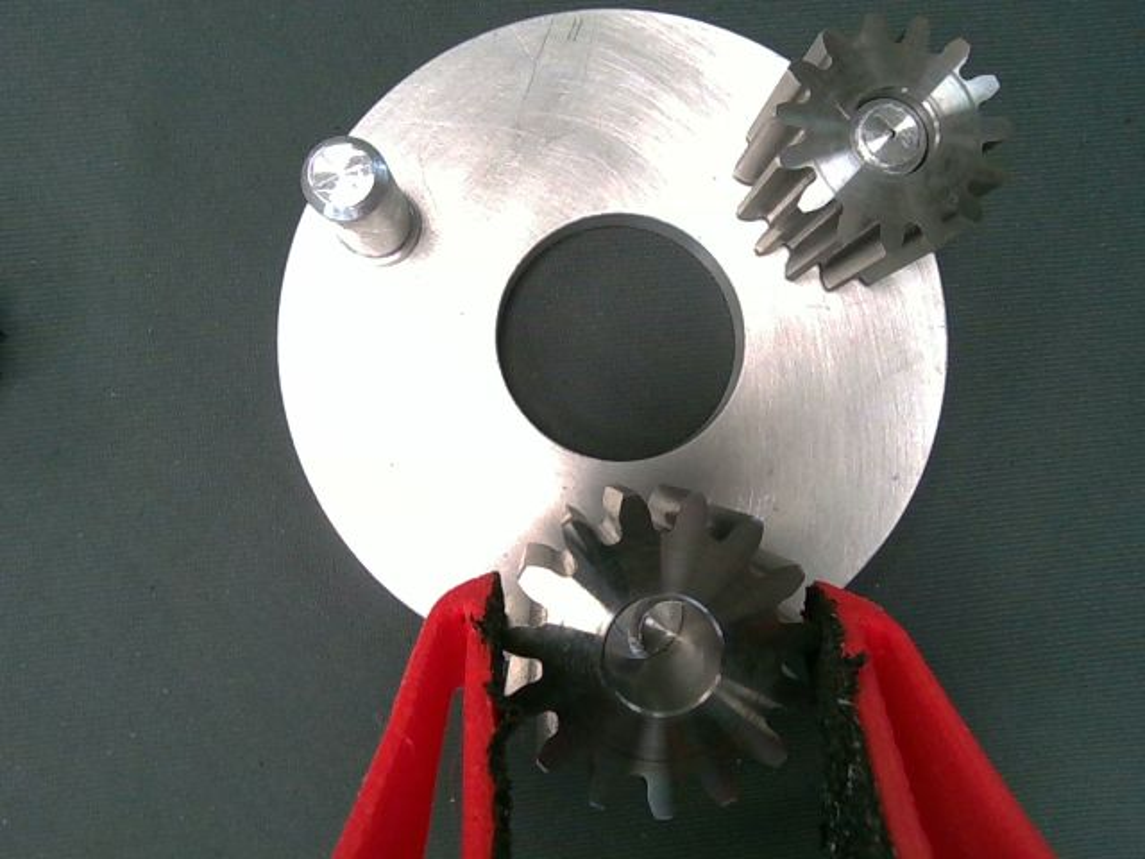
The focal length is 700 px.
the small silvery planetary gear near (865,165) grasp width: 4.1 centimetres
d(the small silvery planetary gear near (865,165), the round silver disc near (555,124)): 6.1 centimetres
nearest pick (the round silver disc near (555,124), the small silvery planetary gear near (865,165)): The small silvery planetary gear
